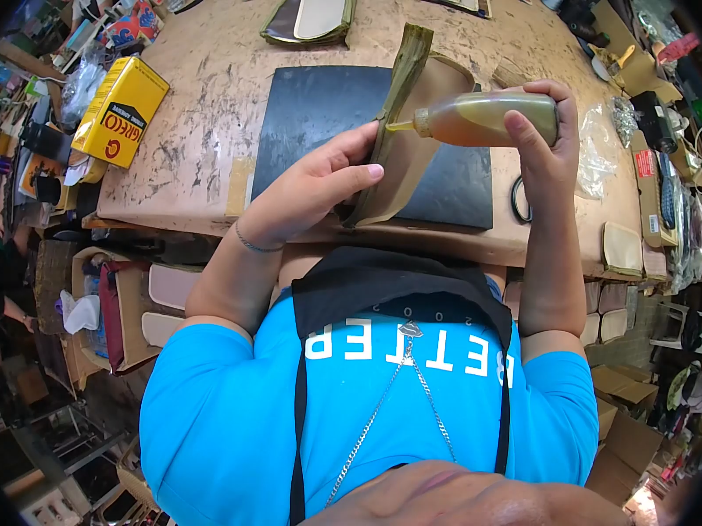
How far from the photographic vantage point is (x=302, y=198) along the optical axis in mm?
209

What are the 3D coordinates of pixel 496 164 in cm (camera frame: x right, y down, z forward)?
(27.1, -18.3, 42.5)

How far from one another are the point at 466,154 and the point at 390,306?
313 millimetres

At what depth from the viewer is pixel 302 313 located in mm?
254

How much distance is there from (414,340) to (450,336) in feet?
0.122

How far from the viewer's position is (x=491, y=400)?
19.2 cm

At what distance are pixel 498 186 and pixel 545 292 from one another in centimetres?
24.5

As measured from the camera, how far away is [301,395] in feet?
0.613

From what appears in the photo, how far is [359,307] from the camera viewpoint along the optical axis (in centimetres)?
23.6

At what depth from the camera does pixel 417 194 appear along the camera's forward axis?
414mm

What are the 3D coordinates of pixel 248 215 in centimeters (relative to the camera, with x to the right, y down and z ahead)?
(-9.3, -4.3, 23.1)

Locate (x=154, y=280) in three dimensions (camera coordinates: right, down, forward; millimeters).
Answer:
(-563, 52, 624)

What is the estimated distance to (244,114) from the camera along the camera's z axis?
0.436 m

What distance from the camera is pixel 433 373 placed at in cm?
21.7

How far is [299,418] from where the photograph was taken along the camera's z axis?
0.171 metres
